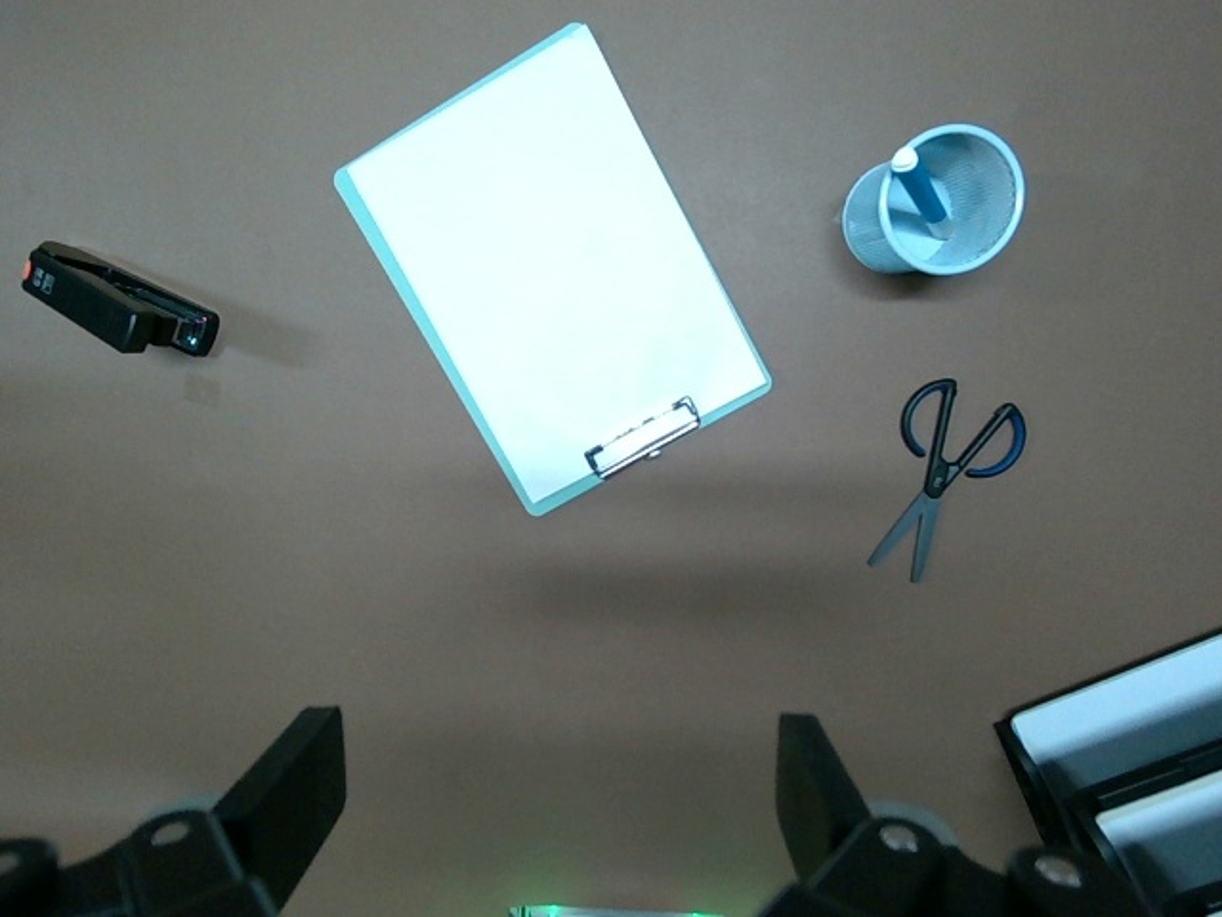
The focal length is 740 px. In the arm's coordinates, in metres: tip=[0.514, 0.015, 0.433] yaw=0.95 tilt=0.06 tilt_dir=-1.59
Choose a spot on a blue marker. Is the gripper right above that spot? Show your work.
Blue marker: pixel (919, 193)
Where the gripper would land: (623, 456)
Error right in the picture ≈ 0.195 m
Error up in the picture ≈ 0.183 m
Picture right, in the arm's axes = (cos(yaw), sin(yaw)) = (cos(0.95), sin(0.95)) = (0.582, 0.813)
Picture up, in the arm's axes = (-sin(yaw), cos(yaw)) = (-0.813, 0.582)
Move = error right × picture right + error up × picture up = 0.195 × (0.582, 0.813) + 0.183 × (-0.813, 0.582) = (-0.035, 0.265) m
Goal = tip + move = (0.514, 0.015) + (-0.035, 0.265) = (0.479, 0.280) m
Distance to move = √((-0.035)² + 0.265²) = 0.267 m
Lined up (within 0.02 m)? 0.267 ≥ 0.02, so no
